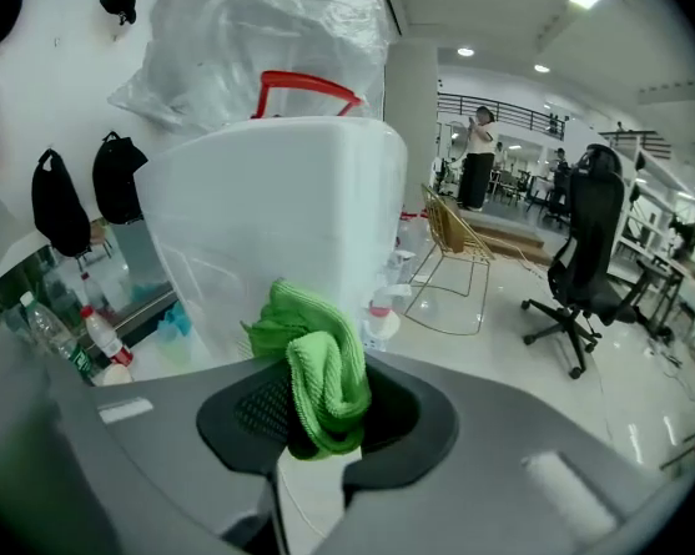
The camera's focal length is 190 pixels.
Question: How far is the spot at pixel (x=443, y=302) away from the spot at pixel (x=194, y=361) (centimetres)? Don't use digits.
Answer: one hundred thirty-three centimetres

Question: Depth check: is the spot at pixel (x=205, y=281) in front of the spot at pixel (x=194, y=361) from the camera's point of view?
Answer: yes

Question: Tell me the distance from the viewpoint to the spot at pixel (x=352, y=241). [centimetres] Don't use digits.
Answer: nine centimetres

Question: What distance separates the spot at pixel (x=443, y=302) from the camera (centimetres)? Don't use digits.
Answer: one hundred twenty centimetres

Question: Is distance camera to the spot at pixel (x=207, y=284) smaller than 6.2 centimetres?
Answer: no

